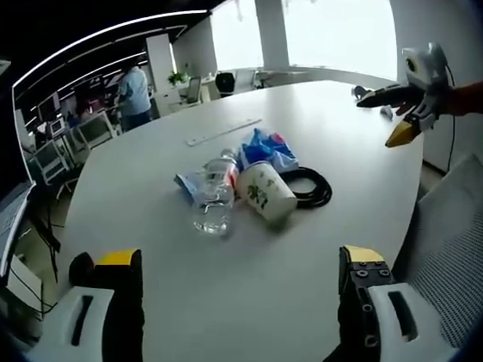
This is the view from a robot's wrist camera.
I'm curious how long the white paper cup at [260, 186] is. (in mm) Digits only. 95
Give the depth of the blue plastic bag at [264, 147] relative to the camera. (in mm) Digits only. 347
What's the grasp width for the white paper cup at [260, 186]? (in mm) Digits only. 58
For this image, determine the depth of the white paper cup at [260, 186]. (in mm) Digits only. 258
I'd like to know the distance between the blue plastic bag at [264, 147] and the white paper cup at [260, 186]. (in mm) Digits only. 114
